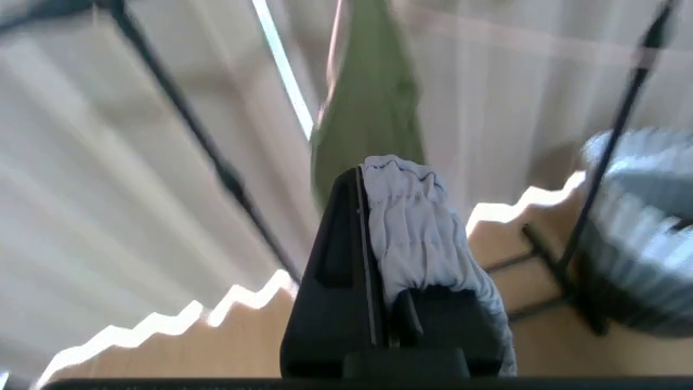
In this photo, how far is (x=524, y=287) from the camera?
1127 millimetres

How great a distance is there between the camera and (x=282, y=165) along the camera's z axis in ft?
2.847

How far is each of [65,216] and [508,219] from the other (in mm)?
1332

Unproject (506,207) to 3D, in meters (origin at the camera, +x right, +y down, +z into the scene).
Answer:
(0.560, 0.045, 1.224)

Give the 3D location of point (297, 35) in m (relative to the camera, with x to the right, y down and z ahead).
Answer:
(-0.091, -0.298, 0.654)

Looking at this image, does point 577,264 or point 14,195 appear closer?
point 14,195

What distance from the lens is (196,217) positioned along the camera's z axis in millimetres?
911

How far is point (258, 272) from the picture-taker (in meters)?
1.154

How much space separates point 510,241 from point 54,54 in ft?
4.307

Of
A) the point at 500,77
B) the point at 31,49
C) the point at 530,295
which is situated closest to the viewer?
the point at 31,49

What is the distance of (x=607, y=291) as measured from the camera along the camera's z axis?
0.970 meters

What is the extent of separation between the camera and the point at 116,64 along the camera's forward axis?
60.7 cm

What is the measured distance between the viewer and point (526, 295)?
110.9 centimetres

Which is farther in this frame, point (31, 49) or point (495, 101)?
point (495, 101)

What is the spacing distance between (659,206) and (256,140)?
3.483ft

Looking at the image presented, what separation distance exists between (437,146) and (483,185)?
10.40 inches

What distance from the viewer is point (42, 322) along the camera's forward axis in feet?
3.488

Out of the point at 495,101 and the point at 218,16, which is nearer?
the point at 218,16

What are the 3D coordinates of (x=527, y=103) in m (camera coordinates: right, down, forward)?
(0.472, -0.236, 0.907)

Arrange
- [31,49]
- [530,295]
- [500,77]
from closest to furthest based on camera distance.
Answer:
1. [31,49]
2. [500,77]
3. [530,295]

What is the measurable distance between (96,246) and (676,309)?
144.0cm

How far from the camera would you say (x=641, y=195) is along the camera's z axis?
0.922m

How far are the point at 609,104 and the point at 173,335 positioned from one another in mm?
1629
